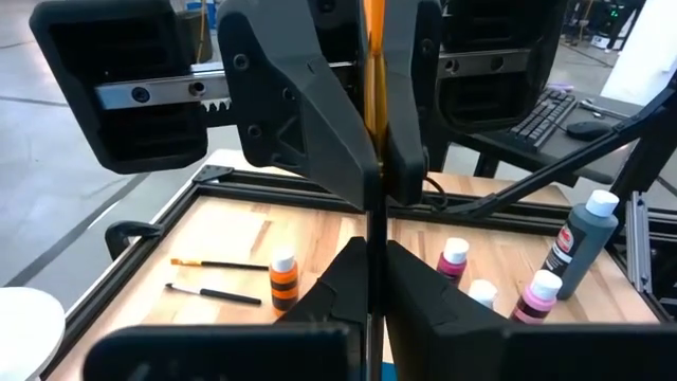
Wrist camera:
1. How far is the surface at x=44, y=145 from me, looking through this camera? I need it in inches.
93.2 inches
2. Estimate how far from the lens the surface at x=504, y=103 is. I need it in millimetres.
159 millimetres
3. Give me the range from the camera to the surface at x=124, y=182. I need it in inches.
81.9 inches
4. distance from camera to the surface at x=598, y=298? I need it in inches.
19.2 inches
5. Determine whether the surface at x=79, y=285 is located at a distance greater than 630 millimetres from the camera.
Yes
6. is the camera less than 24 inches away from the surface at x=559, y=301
Yes
